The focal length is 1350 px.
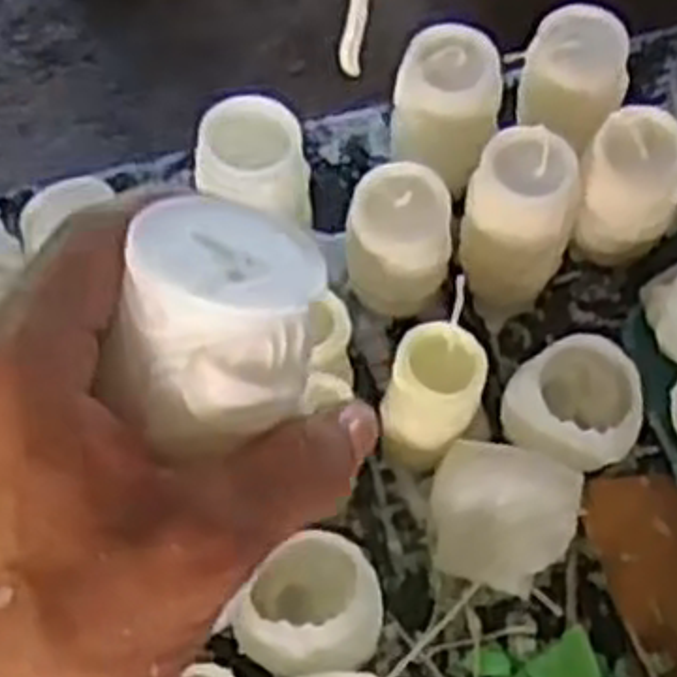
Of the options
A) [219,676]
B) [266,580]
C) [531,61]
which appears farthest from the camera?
[531,61]

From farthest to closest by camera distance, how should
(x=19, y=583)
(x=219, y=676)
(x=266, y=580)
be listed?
(x=266, y=580) > (x=219, y=676) > (x=19, y=583)

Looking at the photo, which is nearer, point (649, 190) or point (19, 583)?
point (19, 583)

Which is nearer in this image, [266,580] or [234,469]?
[234,469]

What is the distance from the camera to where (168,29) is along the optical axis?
2.14 meters

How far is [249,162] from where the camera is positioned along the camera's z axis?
79.8cm

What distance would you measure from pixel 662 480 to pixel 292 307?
55.1cm

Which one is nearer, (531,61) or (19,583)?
(19,583)

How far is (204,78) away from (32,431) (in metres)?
1.89

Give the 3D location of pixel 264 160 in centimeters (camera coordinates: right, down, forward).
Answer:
(-4.3, -10.4, 79.8)

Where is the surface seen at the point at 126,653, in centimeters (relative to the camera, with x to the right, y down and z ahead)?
(-4.5, 6.8, 29.1)

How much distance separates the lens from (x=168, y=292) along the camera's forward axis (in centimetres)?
30.8

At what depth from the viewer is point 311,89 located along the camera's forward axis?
2.22 m

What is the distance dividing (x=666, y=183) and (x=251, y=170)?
25.2cm

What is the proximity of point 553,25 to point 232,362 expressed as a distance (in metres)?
0.59

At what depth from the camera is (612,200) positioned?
0.83 m

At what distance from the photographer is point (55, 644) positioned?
0.931ft

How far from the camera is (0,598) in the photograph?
0.941 ft

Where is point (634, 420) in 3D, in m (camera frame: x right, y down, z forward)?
(0.172, 0.047, 0.772)

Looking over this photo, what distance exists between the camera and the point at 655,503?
810mm

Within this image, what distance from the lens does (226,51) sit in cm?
215.2

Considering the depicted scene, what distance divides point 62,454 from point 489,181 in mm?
545

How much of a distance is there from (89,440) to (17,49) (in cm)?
182.2
